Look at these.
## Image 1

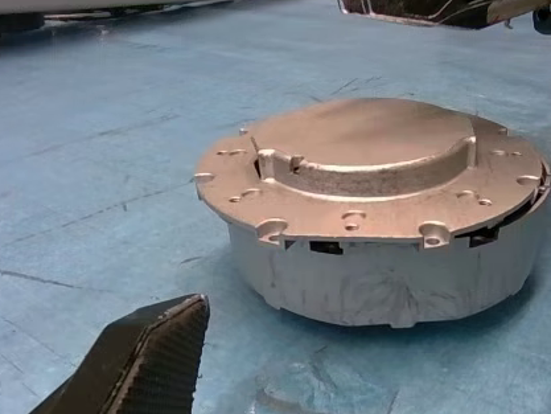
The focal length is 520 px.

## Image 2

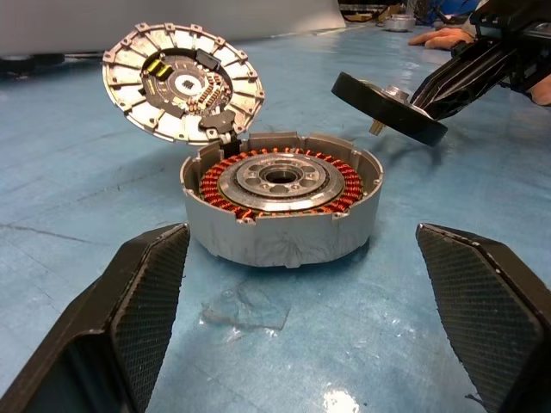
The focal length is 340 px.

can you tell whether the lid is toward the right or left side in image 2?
left

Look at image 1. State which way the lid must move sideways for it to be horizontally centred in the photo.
left

